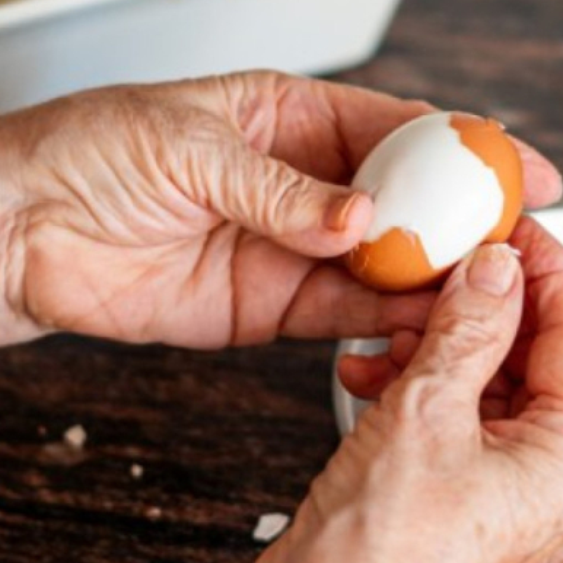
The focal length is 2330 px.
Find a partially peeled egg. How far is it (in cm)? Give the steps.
Position in the image: (435, 199)
Endpoints: (363, 282), (499, 124)
Apparent size = sqrt((499 - 363)**2 + (282 - 124)**2) = 208 px
Physical size ~ 5.5 cm
Depth = focal length * physical size / apparent size = 2330 * 5.5 / 208 = 61.6 cm
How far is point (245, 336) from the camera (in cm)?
67.7
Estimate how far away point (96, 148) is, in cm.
63.5
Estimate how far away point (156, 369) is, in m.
0.709
